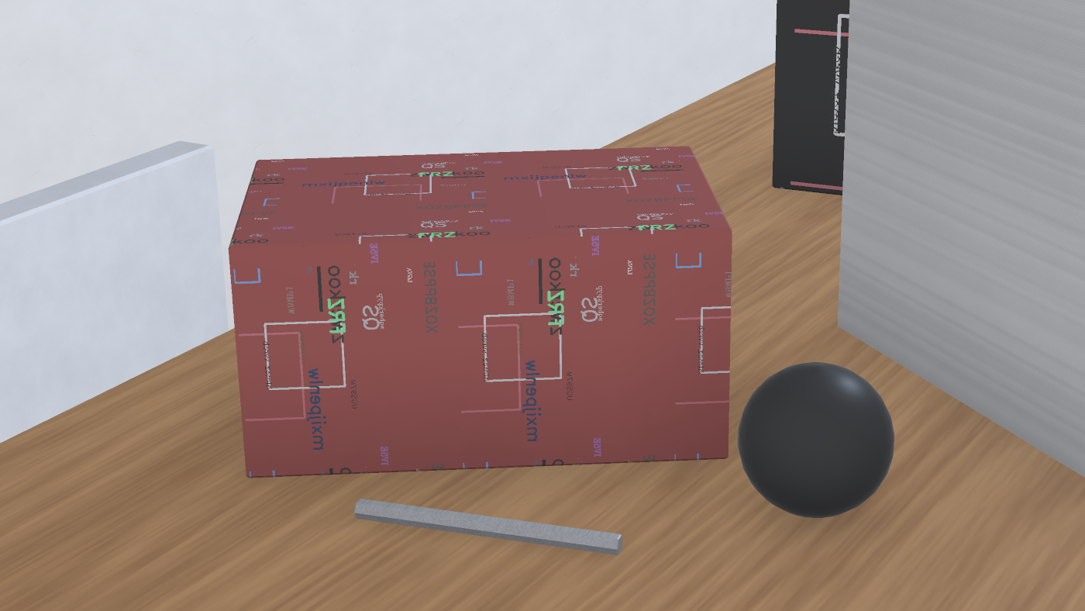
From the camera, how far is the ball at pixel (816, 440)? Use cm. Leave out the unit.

46.5

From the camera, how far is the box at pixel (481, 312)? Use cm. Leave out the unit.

50.2

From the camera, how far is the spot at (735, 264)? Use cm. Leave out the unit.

67.9

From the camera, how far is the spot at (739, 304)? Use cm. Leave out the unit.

63.9

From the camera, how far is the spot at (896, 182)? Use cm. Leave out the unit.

57.2

